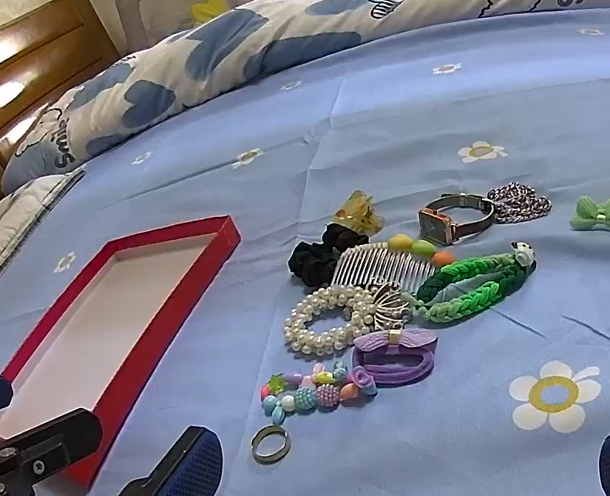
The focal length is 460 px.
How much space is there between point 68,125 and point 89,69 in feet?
2.358

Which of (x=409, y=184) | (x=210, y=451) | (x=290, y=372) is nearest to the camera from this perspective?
(x=210, y=451)

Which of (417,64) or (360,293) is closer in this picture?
(360,293)

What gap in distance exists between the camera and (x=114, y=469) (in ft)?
0.887

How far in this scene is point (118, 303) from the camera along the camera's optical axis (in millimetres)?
459

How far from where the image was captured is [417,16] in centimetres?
84.7

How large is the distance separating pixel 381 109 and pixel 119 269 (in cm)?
39.8

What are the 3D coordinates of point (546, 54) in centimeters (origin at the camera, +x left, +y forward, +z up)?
(-36.4, 61.2, 32.5)

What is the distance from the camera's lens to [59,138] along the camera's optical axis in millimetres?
1053

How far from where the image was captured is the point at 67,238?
27.97 inches

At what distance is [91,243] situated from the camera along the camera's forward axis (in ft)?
2.089

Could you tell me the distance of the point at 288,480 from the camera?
0.712 ft

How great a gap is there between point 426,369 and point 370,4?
0.870 metres

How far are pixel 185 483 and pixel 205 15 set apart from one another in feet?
6.255

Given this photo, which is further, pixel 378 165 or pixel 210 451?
pixel 378 165

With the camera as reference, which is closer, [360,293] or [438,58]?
[360,293]

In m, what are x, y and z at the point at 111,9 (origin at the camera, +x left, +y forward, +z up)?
(0.905, 1.692, 1.045)

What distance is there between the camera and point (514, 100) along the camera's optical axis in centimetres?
50.3

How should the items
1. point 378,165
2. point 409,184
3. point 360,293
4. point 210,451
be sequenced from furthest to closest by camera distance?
point 378,165 > point 409,184 > point 360,293 > point 210,451

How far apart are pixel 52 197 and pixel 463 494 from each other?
3.384 feet

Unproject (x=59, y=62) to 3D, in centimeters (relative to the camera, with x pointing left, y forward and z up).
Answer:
(96.5, 145.4, 70.9)

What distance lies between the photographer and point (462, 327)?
0.258 metres

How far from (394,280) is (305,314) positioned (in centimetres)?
6.6
